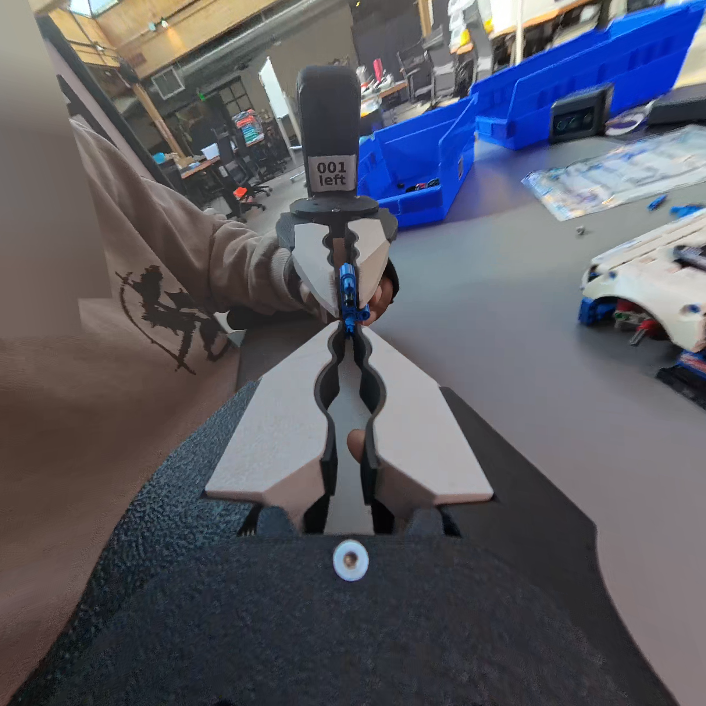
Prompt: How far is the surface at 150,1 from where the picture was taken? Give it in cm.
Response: 490.3

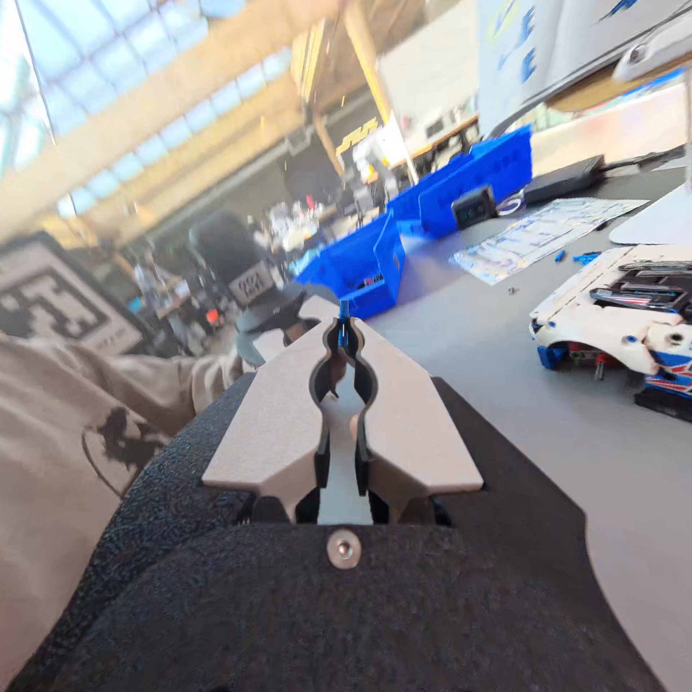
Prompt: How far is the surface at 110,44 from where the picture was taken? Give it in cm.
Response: 401.5

